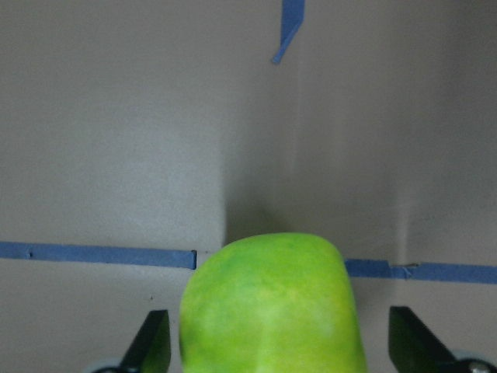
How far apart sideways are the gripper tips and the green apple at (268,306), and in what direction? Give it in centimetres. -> 0.5 centimeters to the left
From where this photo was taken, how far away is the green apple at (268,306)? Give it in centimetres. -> 12.3 centimeters
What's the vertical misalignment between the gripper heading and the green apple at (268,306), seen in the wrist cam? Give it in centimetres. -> 2.1 centimeters up
